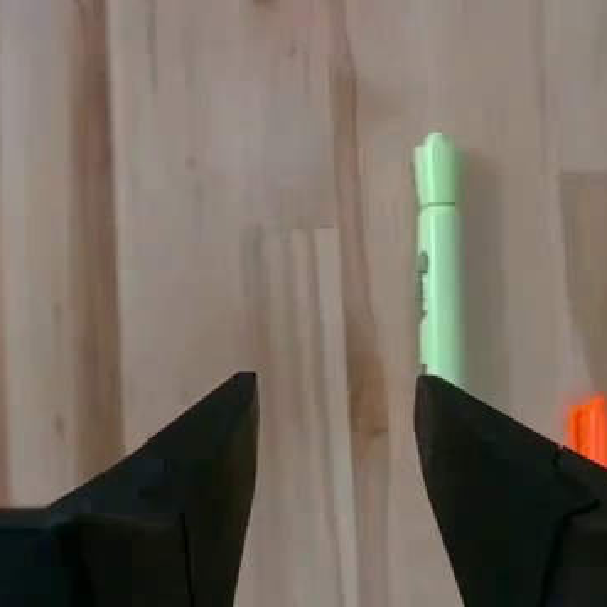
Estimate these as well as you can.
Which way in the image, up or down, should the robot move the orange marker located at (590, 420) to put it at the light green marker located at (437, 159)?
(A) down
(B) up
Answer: (B)
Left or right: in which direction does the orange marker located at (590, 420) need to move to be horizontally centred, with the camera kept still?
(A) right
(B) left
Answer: (B)
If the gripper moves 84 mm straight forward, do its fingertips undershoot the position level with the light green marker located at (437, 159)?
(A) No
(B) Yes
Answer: (B)
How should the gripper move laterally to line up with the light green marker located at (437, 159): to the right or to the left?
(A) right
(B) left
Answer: (A)
